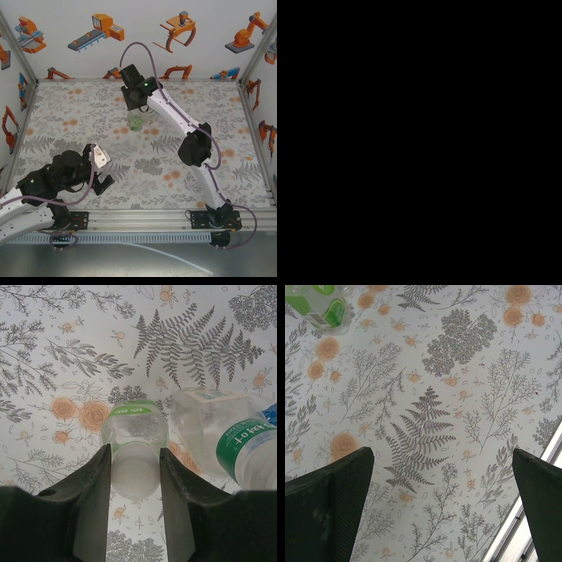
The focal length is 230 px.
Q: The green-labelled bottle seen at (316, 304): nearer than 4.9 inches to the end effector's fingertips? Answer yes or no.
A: No
